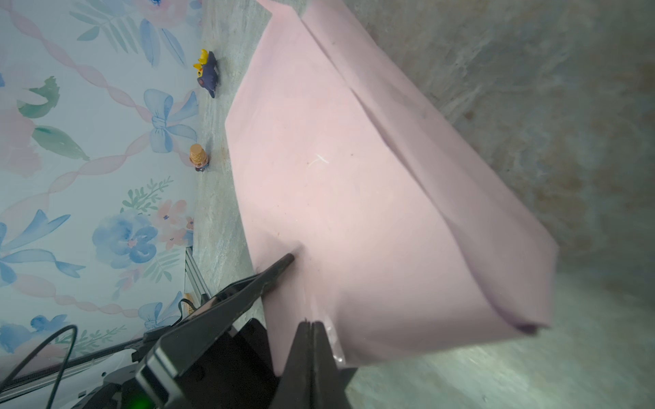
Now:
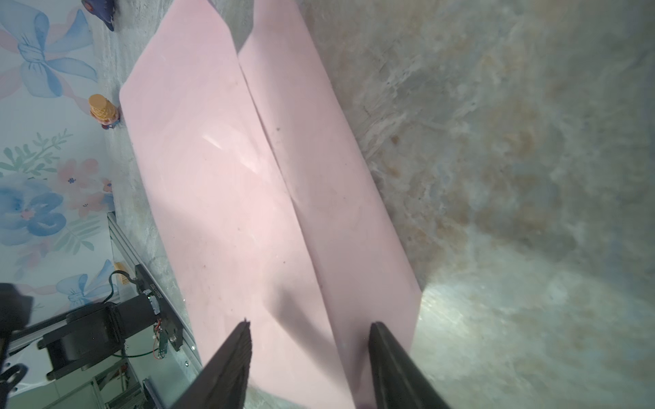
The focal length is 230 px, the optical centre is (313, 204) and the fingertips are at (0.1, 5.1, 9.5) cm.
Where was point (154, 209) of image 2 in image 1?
[243, 211]
